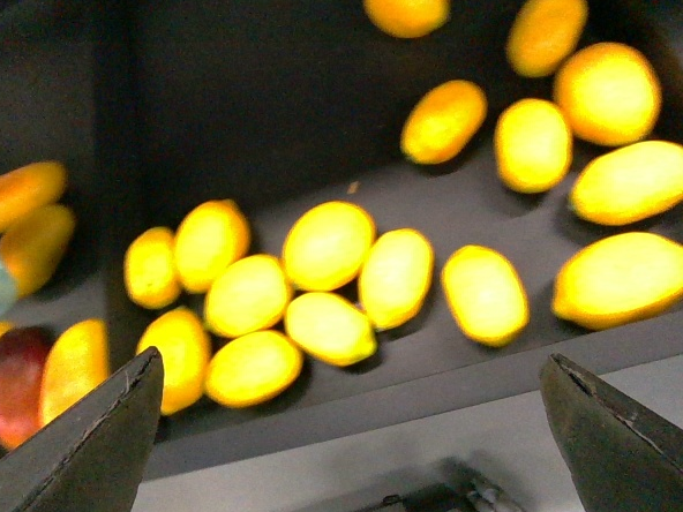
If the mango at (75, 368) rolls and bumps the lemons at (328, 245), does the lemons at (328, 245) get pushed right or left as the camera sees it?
right
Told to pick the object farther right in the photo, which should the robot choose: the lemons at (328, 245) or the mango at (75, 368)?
the lemons
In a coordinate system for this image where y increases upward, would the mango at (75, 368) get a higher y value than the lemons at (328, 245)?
no
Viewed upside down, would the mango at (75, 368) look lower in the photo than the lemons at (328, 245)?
no
